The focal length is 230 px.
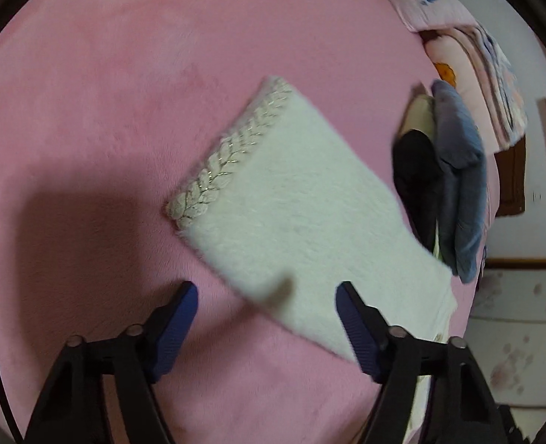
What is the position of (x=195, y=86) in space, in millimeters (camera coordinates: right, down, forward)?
(-48, -86, 121)

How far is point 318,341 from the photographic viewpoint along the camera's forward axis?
162mm

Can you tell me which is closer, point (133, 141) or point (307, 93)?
point (133, 141)

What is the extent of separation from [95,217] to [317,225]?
143 mm

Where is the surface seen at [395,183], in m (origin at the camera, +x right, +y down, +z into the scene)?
(0.153, -0.048, 0.254)

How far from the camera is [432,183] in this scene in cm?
22.9

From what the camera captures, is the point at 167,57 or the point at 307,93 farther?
the point at 307,93

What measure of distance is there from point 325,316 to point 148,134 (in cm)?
17.5

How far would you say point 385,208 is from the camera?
22.0 cm

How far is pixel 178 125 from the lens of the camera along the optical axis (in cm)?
11.5

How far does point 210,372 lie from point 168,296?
5.5 centimetres

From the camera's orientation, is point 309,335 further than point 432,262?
No

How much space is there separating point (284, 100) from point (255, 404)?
22.7cm

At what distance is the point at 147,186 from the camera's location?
0.347ft

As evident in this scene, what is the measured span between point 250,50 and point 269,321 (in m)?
0.203

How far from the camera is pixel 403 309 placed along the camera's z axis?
232 mm

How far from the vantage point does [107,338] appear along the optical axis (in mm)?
88

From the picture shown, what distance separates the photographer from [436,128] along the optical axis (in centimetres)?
23.4

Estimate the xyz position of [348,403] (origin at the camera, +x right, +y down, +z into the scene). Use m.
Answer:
(0.087, 0.202, 0.185)

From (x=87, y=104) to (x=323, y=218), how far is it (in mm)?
176

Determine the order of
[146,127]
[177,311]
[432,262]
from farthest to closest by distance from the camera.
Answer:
[432,262]
[146,127]
[177,311]

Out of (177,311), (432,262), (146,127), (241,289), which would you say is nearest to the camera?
(177,311)

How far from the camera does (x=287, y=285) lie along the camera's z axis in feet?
0.483
